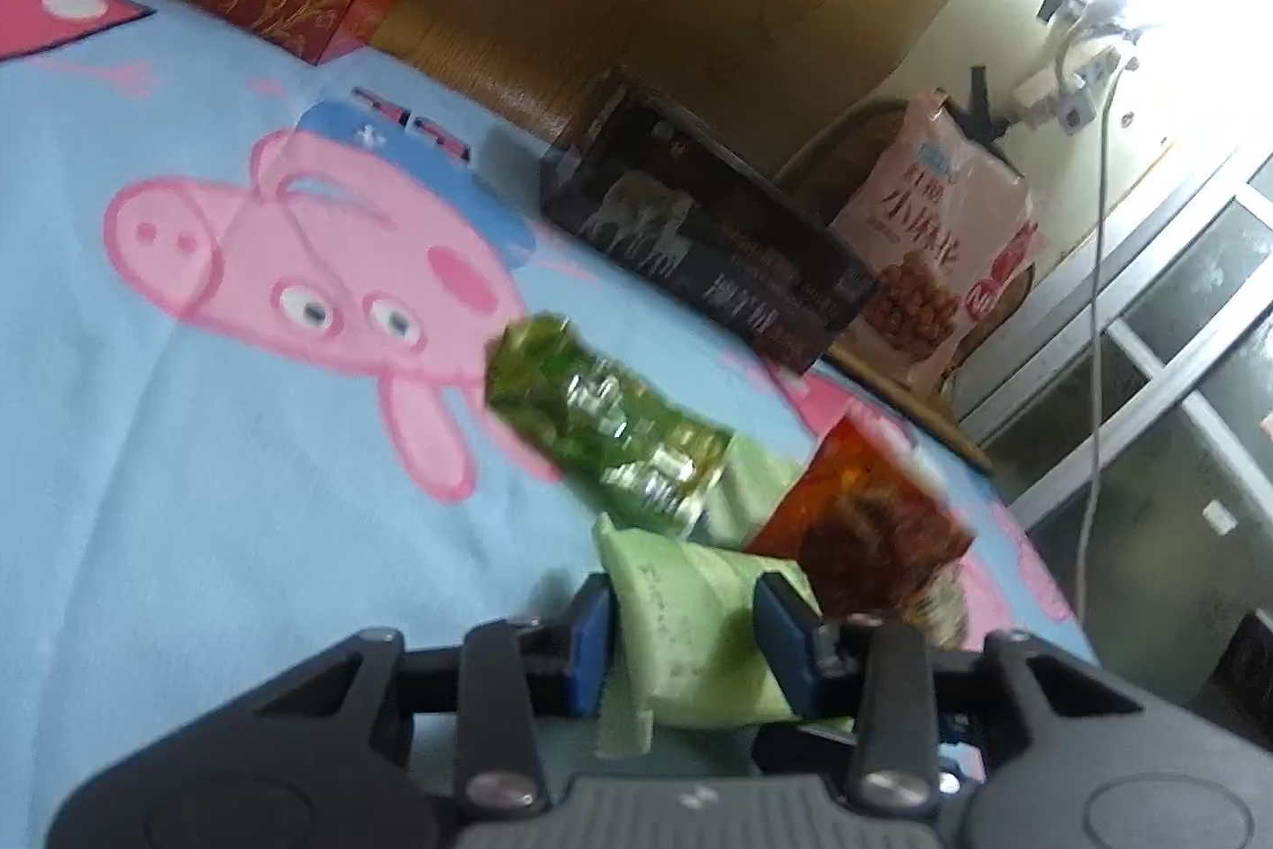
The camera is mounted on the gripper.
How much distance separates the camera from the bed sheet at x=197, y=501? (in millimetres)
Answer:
108 mm
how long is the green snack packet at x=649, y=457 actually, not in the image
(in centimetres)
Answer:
8.7 cm
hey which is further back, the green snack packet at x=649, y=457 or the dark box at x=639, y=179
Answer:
the dark box
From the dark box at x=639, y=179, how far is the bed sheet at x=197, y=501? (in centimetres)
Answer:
28.1 cm
